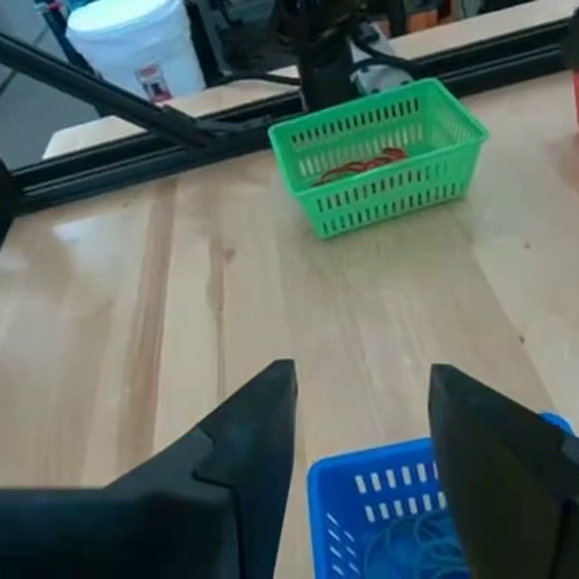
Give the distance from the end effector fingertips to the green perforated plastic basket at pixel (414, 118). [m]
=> About 0.399 meters straight-line.
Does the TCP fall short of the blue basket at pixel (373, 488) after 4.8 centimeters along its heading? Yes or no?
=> yes
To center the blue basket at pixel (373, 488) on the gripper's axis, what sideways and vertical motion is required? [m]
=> It's 0.015 meters right and 0.112 meters down.
